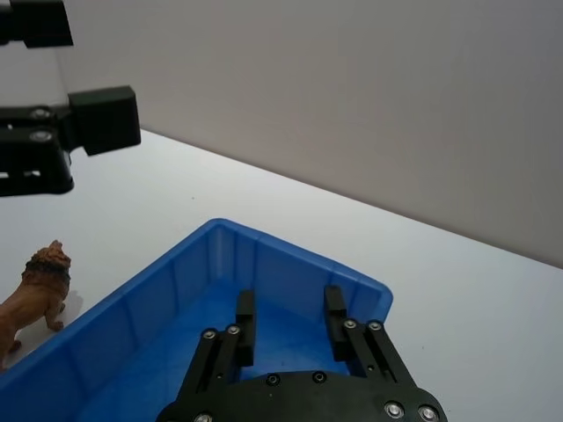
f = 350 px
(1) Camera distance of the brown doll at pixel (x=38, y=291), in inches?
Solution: approximately 10.8 in
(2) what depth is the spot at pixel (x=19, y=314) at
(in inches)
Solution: approximately 10.4 in
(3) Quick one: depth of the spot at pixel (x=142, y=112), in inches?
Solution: approximately 26.2 in
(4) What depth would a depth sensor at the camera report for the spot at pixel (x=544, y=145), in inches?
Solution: approximately 15.7 in
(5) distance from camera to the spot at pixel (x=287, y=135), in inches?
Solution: approximately 21.7 in
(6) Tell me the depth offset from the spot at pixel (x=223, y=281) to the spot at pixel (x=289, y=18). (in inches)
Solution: approximately 4.1 in
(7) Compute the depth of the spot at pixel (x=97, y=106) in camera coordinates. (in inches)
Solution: approximately 4.2 in
